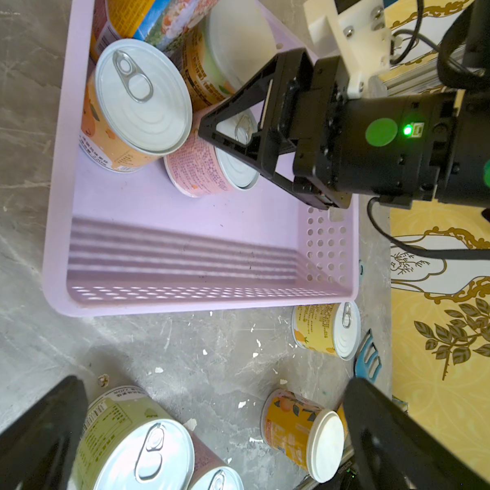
> tcp to the peach-labelled can at (x=302, y=429) along the approach axis, how far
a: 3.2 inches b: 4.6 inches
b
> Need to know: does aligning with the green can at (x=136, y=451) require a leftward move of the jaws?
a: Yes b: No
a
> Please estimate how far the green can at (x=136, y=451) lies ahead of the gripper tips along its pointing axis.
a: 3.2 inches b: 1.6 inches c: 0.8 inches
b
> Does the peach-labelled can at (x=302, y=429) appear on the right-hand side relative to the gripper?
a: No b: Yes
b
